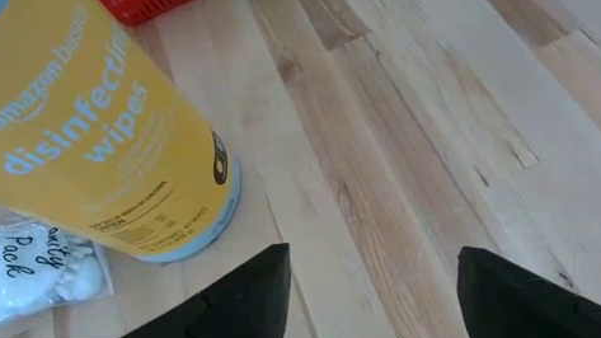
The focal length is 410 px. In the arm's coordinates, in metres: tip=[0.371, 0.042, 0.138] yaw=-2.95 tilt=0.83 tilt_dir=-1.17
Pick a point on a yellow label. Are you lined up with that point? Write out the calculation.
Yellow label: pixel (70, 136)
Going straight down, the gripper lands at: (409, 329)
Error right in the picture ≈ -0.126 m
Error up in the picture ≈ 0.062 m
Picture right, in the arm's axes = (cos(yaw), sin(yaw)) = (cos(-2.95), sin(-2.95)) = (-0.982, -0.190)
Picture up, in the arm's axes = (-sin(yaw), cos(yaw)) = (0.190, -0.982)
Move = error right × picture right + error up × picture up = -0.126 × (-0.982, -0.190) + 0.062 × (0.190, -0.982) = (0.136, -0.037) m
New position = tip + move = (0.371, 0.042) + (0.136, -0.037) = (0.507, 0.005) m
Distance to move = √(0.136² + (-0.037)²) = 0.141 m
Lined up (within 0.02 m)? 0.141 ≥ 0.02, so no
